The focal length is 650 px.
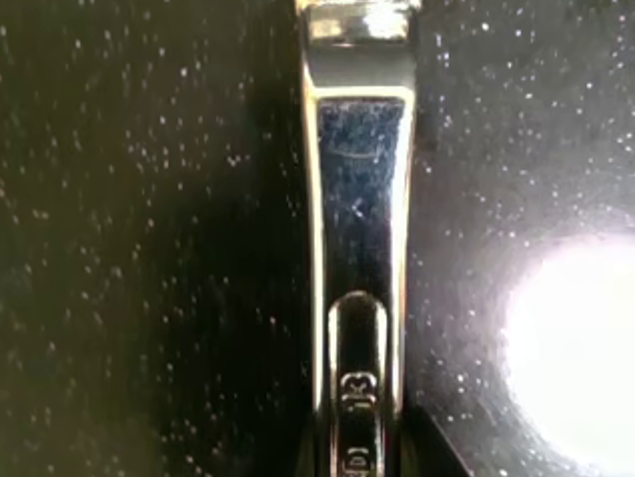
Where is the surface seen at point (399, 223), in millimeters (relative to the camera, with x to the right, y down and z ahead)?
(11, -2, 85)

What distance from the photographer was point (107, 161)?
99mm

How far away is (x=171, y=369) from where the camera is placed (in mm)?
103

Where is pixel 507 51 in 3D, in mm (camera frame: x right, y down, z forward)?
(28, -28, 93)

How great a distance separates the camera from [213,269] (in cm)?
10.1

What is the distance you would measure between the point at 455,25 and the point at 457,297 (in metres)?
0.04

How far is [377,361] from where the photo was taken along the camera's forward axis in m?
0.09

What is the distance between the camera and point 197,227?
0.328ft

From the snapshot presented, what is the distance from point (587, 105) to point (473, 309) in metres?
0.04

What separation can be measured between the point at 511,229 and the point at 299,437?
43mm

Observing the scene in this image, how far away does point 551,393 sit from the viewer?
0.332 feet

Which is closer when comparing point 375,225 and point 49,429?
point 375,225

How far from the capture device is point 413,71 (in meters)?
0.08

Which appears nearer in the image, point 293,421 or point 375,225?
point 375,225

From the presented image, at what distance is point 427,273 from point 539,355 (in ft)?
0.07

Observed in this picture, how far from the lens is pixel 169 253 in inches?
3.96
